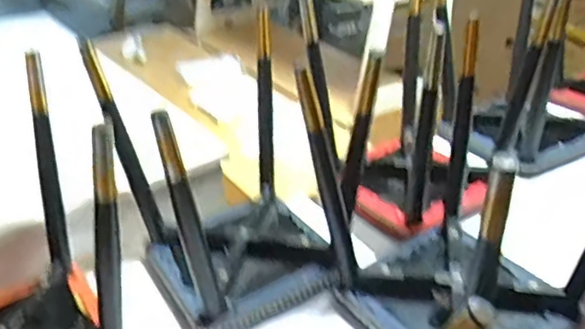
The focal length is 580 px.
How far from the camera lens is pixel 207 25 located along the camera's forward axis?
247.1cm

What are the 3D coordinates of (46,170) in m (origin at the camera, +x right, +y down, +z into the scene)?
(-0.398, 0.010, 0.940)

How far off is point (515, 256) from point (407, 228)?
2.374 ft

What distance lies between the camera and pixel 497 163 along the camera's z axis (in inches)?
22.59

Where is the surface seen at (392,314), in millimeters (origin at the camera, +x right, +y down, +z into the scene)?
(156, 234, 917)

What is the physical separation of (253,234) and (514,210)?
2.826 ft

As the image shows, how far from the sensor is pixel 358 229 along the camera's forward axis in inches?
45.60

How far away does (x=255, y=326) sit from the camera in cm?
95.0

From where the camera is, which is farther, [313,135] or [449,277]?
[449,277]

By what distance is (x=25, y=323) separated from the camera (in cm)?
87.9

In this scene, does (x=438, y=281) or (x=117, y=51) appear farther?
(x=117, y=51)

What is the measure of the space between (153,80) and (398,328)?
1.365 meters

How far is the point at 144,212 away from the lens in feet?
3.513

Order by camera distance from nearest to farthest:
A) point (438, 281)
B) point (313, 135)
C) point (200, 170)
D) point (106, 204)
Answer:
point (106, 204)
point (313, 135)
point (438, 281)
point (200, 170)

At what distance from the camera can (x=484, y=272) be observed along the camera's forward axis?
2.000 ft

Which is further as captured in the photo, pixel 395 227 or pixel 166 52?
pixel 166 52

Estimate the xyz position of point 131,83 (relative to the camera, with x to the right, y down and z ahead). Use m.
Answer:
(-0.405, -0.203, 1.464)

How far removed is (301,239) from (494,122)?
612 mm

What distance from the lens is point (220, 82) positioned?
1942mm

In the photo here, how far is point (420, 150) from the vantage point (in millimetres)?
1082

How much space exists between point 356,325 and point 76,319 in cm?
44.7

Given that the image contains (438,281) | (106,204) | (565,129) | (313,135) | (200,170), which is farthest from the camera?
(565,129)

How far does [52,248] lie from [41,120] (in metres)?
0.223
